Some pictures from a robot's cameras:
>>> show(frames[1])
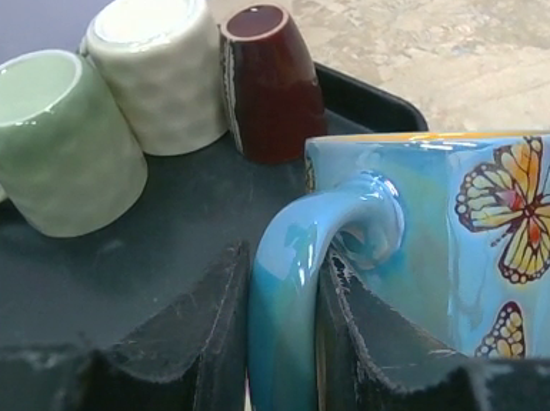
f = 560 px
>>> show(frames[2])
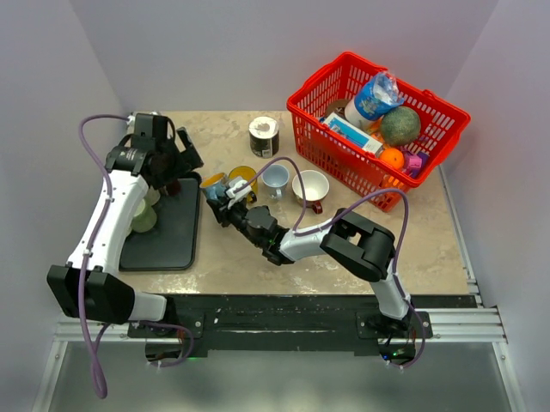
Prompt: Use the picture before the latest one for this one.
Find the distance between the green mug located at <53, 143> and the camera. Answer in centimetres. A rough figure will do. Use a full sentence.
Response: Judging by eye, the green mug located at <53, 143> is 31 centimeters from the camera.

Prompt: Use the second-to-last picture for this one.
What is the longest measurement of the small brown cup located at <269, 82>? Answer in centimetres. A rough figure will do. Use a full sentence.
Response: The estimated length of the small brown cup located at <269, 82> is 10 centimeters.

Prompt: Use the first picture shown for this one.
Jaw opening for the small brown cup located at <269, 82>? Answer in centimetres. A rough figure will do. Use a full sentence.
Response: The real-world width of the small brown cup located at <269, 82> is close to 6 centimeters.

